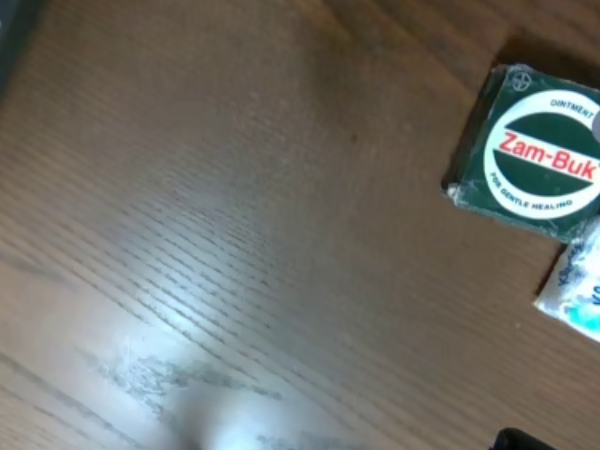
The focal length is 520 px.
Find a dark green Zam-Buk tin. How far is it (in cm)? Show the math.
Position in the image: (552, 130)
Endpoints: (521, 225), (570, 83)
Size in pixels = √((570 - 521)² + (225 - 83)²) = 150 px
Physical size ≈ 6.3 cm
Depth = focal length · physical size / size in pixels = 520 · 6.3 / 150 = 21.8 cm
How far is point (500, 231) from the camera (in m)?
0.26
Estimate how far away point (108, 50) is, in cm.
26.6
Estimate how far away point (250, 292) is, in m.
0.29
